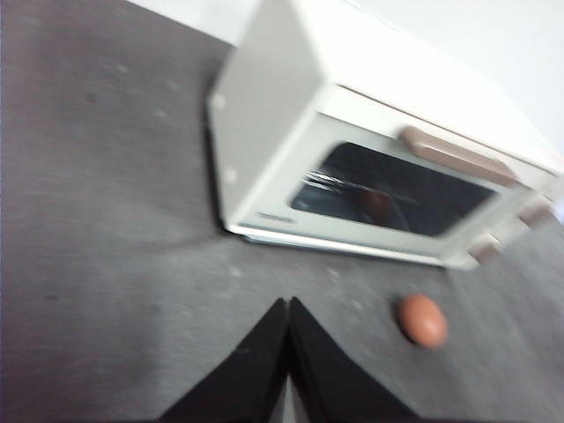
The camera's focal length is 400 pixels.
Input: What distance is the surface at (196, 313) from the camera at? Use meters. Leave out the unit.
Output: 0.335
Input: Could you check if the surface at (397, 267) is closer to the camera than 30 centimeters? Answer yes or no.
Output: No
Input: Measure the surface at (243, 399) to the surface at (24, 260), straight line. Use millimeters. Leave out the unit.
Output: 288
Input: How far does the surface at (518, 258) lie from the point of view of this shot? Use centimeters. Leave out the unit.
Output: 73.1
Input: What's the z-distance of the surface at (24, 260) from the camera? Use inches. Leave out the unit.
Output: 11.5
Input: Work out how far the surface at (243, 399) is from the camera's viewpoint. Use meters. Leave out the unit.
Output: 0.072
